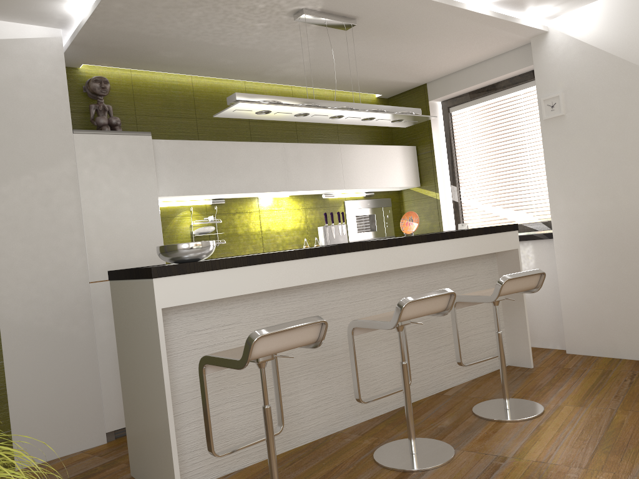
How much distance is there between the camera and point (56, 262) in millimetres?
3538

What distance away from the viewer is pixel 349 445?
3126 mm

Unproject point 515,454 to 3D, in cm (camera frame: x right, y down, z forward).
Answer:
(98, 107, 275)

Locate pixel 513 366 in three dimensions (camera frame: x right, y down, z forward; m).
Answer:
(1.55, 1.02, 4.43)

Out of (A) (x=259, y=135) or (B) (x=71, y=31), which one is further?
(A) (x=259, y=135)

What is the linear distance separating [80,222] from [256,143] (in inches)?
64.1

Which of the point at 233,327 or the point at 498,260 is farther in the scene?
the point at 498,260

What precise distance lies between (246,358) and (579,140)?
3.52 m

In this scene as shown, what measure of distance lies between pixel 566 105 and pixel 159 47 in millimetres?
3187

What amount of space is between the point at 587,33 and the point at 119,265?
3904mm

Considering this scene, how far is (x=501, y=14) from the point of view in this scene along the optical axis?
413 centimetres

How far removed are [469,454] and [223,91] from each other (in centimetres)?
357

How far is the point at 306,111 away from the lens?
3.48 m

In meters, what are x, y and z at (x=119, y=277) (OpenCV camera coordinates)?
(-1.05, 0.20, 2.90)

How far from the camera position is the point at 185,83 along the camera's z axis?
15.4 feet

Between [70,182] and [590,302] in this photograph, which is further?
[590,302]

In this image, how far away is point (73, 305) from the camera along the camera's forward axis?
3.58 meters

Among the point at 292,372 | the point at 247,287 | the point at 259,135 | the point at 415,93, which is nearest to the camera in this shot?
the point at 247,287

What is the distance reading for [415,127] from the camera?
5.88 metres

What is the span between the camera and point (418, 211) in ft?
19.5

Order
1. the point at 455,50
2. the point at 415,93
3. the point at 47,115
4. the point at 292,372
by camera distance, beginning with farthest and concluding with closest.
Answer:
the point at 415,93, the point at 455,50, the point at 47,115, the point at 292,372

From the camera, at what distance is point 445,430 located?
320 centimetres

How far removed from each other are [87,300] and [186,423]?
1307 millimetres
